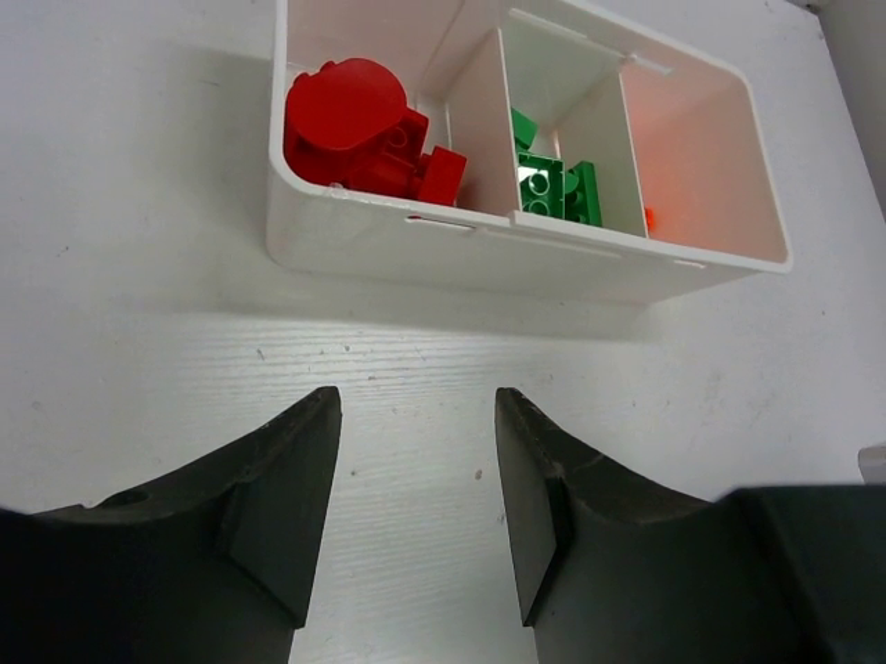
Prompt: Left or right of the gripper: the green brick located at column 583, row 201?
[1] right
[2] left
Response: 1

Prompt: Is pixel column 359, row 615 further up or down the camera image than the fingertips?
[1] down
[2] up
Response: 1

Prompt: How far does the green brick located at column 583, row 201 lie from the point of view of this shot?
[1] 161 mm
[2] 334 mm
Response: 2

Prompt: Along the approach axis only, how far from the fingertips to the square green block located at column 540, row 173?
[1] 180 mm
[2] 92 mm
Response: 1

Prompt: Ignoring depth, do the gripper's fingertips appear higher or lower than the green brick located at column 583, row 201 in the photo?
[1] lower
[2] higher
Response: 1

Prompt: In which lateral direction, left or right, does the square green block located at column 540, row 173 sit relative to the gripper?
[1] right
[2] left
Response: 1

